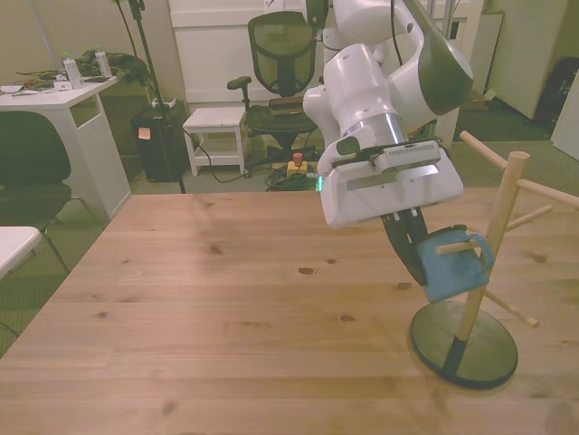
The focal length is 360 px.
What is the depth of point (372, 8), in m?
0.61
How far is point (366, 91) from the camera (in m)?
0.48
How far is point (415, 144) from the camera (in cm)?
51.6
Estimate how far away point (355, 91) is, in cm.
48.5
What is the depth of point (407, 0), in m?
0.56
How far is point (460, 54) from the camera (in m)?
0.48
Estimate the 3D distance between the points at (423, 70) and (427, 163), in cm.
12.8
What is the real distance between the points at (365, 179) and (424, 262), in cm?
13.1
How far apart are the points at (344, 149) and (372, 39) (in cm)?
32.4
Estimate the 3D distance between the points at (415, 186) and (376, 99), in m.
0.13
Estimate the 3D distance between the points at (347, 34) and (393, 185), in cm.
37.0
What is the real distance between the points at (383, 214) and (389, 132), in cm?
10.7
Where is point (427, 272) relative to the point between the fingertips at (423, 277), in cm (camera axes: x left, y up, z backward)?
-0.2, 0.8, 0.8
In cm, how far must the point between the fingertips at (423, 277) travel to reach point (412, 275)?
1.3
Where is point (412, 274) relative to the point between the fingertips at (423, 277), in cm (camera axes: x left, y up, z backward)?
1.4, 0.4, -0.5
